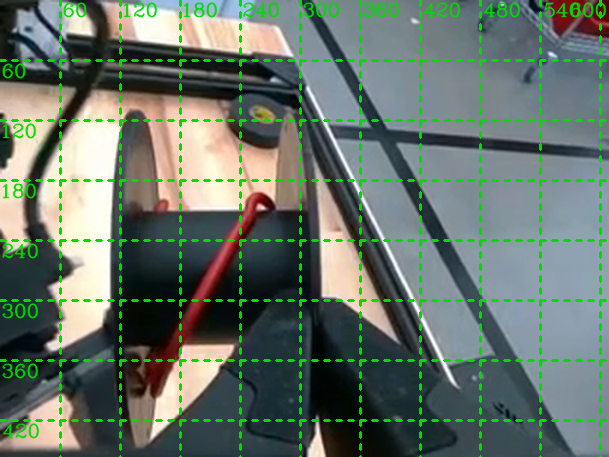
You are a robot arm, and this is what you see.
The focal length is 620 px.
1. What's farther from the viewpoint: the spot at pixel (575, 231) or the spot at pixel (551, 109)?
spot at pixel (551, 109)
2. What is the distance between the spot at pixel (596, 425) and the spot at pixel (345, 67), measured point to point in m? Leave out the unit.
1.52
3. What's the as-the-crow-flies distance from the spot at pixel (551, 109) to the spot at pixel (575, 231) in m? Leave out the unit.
0.81
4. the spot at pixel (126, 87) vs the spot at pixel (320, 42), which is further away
spot at pixel (320, 42)
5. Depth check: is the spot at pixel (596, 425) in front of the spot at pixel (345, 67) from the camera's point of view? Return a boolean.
true
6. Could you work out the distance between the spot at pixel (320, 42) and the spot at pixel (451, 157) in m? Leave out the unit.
0.73
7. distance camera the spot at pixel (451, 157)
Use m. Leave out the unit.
2.34
